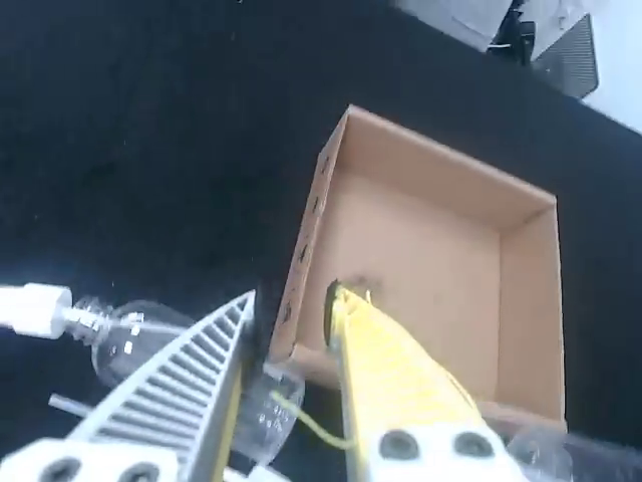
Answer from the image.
**how far away is the point at (15, 348) from the camera in this shot
A) 0.108 meters B) 0.495 meters C) 0.231 meters**
C) 0.231 meters

**How far off is the point at (328, 19) from whoever took this picture?
A) 0.820 meters B) 0.408 meters C) 0.203 meters**
B) 0.408 meters

**How far off is the point at (112, 79) from whoever took this picture?
A) 0.045 meters B) 0.319 meters C) 0.087 meters D) 0.166 meters**
B) 0.319 meters

**Between the point at (428, 67) and the point at (199, 435), how far is it?
A) 1.755 meters B) 0.398 meters C) 1.070 meters D) 0.653 meters**
B) 0.398 meters

